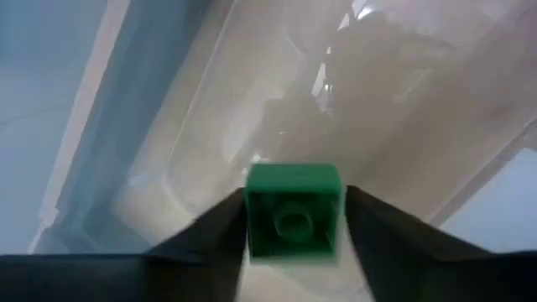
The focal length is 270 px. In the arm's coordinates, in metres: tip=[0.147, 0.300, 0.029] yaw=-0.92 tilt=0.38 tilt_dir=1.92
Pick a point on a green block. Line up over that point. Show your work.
Green block: pixel (293, 220)
Where the gripper would land: (296, 200)
Offset right in the image: about 0.003 m
Offset up in the image: about -0.001 m
Image right, in the arm's axes = (cos(yaw), sin(yaw)) = (cos(-0.92), sin(-0.92)) = (0.606, -0.796)
Image up, in the arm's axes = (-sin(yaw), cos(yaw)) = (0.796, 0.606)
Move = offset right * image right + offset up * image up = 0.003 * (0.606, -0.796) + (-0.001) * (0.796, 0.606) = (0.001, -0.003) m
Target = tip + move = (0.147, 0.300) + (0.001, -0.003) = (0.148, 0.297) m
Distance to move = sqrt(0.001^2 + (-0.003)^2) = 0.003 m
Already lined up (within 0.02 m)? 0.003 < 0.02, so yes
